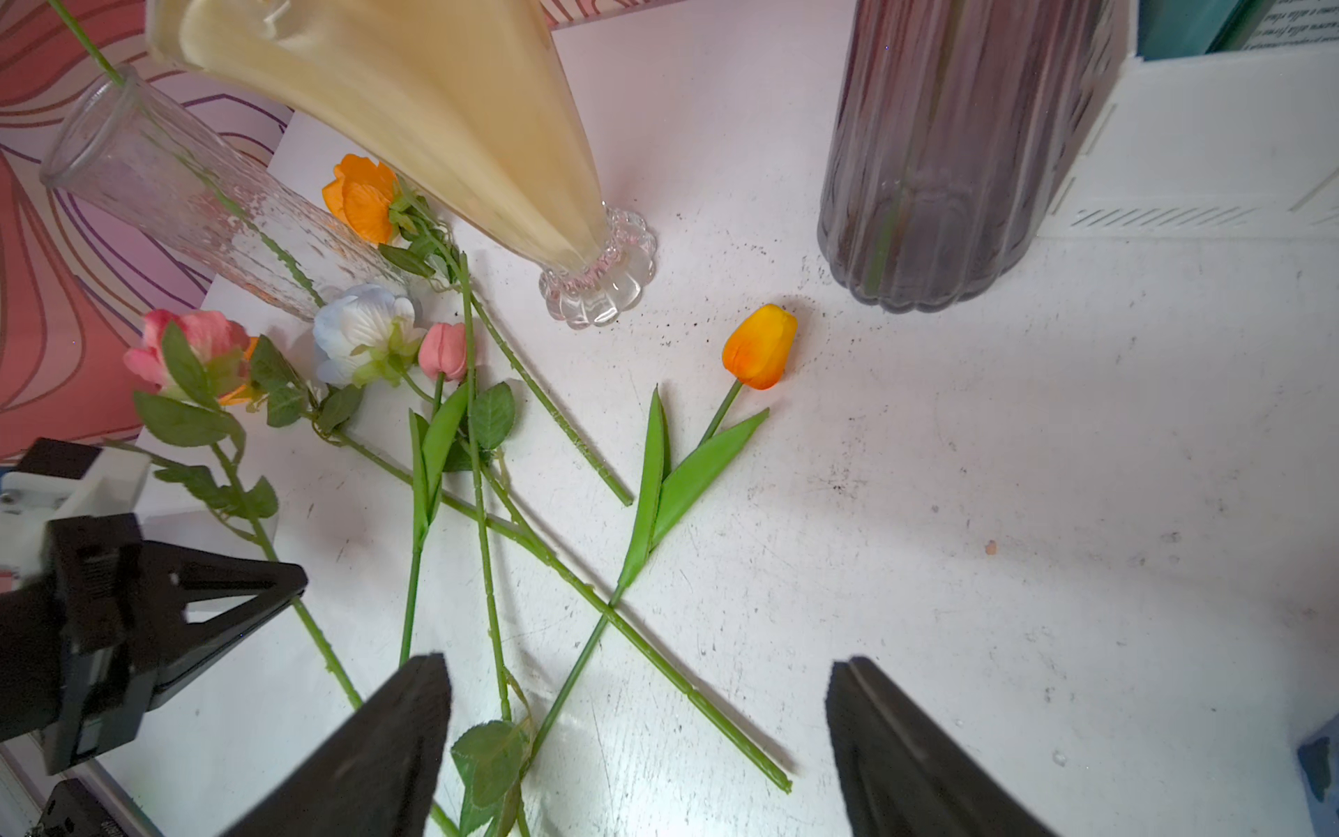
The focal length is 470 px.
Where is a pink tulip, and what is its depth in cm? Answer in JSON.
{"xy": [443, 344], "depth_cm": 35.2}
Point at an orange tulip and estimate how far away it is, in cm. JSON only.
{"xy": [755, 353], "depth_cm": 26.1}
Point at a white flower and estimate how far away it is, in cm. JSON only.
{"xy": [365, 333], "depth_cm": 35.2}
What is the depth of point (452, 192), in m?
0.229
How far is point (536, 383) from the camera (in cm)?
33.5
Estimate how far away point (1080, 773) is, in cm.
18.7
